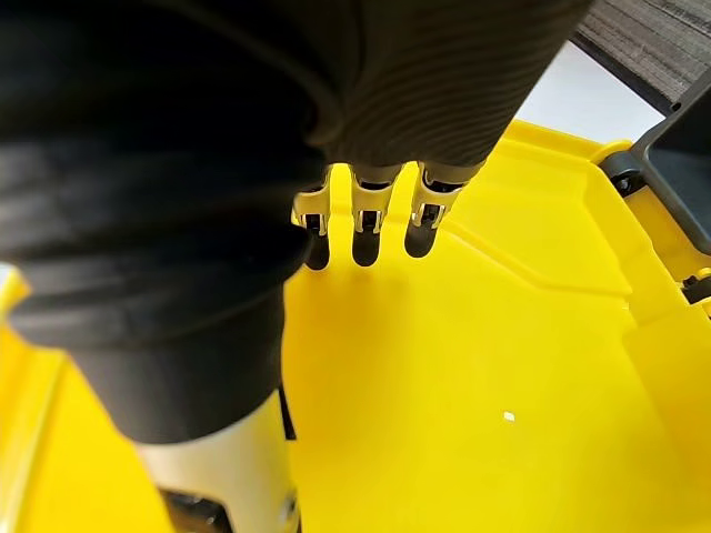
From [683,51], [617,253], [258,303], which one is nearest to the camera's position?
[258,303]

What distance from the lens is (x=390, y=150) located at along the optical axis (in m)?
0.083

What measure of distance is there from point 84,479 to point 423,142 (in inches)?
6.64

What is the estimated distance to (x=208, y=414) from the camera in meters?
0.062

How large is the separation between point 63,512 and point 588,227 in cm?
36.7

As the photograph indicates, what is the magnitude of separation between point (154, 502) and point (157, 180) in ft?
0.463

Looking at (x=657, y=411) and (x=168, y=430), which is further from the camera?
(x=657, y=411)

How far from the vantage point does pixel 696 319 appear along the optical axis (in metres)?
0.205

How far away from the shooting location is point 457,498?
157 millimetres

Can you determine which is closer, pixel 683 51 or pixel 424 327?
pixel 424 327

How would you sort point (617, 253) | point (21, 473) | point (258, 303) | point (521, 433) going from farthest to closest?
1. point (617, 253)
2. point (521, 433)
3. point (21, 473)
4. point (258, 303)

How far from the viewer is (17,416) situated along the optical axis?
0.438 feet

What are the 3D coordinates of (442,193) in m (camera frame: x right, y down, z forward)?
(0.036, -0.032, 0.124)

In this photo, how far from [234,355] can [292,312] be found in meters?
0.125

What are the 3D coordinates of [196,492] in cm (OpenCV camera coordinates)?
(-3.0, 4.2, 6.6)

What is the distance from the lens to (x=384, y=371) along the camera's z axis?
18.1 centimetres

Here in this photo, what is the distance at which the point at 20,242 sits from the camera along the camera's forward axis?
4.4cm

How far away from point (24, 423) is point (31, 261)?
0.135 metres

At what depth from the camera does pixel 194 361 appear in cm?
5.7

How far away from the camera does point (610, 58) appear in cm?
59.3

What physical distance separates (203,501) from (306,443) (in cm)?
9.6

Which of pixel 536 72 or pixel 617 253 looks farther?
pixel 617 253

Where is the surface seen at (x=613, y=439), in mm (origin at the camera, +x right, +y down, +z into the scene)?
(153, 91, 191)
